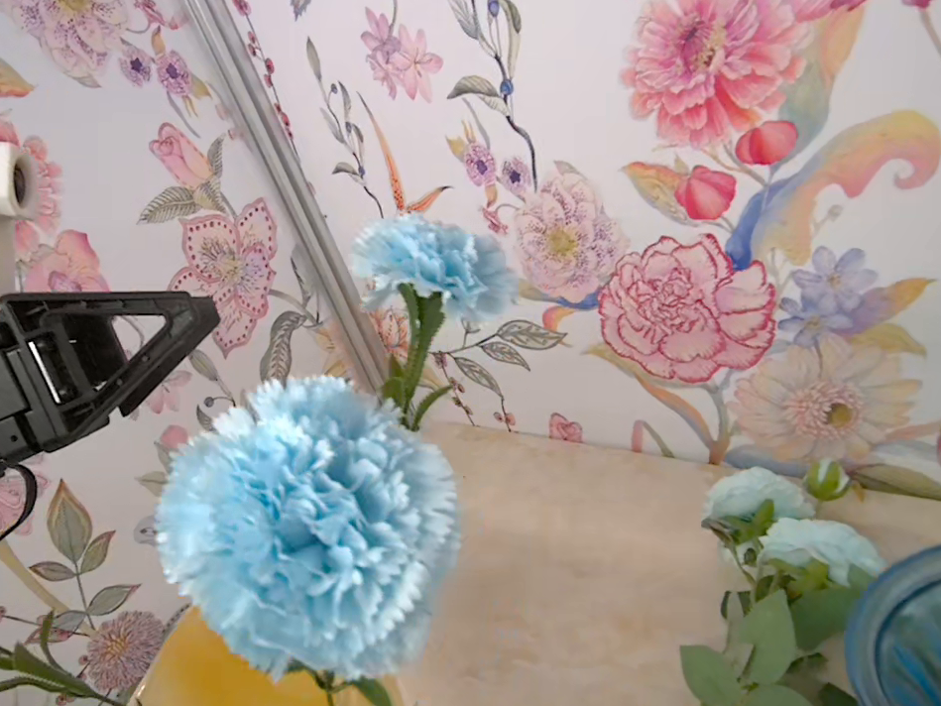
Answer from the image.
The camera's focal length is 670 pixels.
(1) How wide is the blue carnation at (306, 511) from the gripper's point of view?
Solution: My estimate is 8.1 cm.
